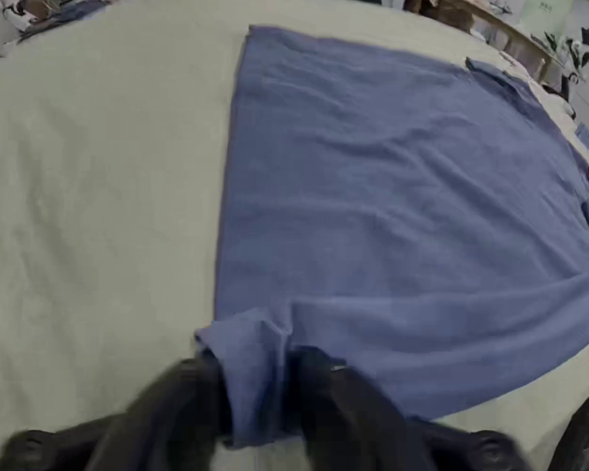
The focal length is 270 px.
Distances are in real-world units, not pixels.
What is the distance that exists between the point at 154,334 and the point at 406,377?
14.0 cm

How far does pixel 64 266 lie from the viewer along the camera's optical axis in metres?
0.117

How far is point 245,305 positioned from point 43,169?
0.646 feet

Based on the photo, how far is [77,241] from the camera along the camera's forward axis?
0.126m

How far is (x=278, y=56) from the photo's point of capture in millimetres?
271

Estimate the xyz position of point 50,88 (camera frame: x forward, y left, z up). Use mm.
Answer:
(207, 305, 193)

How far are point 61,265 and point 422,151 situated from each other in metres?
0.286

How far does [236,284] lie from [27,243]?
0.487ft

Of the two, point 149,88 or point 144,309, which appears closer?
point 144,309

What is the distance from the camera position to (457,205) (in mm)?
194

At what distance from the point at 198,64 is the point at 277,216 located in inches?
8.51

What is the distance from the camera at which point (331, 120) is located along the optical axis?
0.214 meters

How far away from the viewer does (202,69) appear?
0.237 metres

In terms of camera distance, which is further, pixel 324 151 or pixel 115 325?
pixel 324 151

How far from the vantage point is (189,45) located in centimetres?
27.4

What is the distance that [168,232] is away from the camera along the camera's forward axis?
141mm

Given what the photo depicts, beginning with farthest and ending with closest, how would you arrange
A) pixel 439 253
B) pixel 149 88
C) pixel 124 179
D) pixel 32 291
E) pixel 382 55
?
pixel 382 55
pixel 149 88
pixel 439 253
pixel 124 179
pixel 32 291

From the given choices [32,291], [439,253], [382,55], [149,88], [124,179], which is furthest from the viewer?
[382,55]

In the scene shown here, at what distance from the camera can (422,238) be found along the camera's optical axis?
0.177 m

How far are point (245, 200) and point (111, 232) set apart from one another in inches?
3.37

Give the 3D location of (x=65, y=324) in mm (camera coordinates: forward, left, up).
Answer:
(106, 125, -52)

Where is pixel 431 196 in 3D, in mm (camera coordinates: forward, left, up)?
(194, -109, 30)
